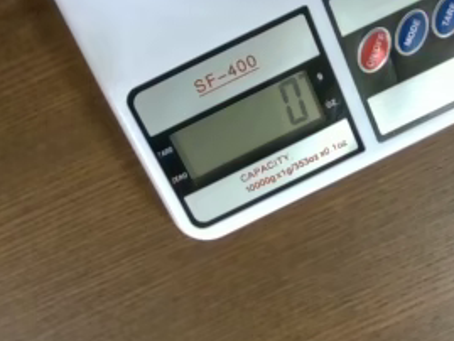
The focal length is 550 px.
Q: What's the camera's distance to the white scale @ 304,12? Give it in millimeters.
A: It's roughly 182 mm from the lens.
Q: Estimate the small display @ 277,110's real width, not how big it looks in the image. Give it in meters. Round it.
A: Approximately 0.02 m.
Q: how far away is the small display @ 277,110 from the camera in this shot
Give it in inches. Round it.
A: It's roughly 7 in from the lens.
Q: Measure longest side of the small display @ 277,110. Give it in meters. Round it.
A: I make the small display @ 277,110 about 0.05 m.
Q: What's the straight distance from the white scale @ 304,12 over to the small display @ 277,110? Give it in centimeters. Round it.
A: I get 3 cm.
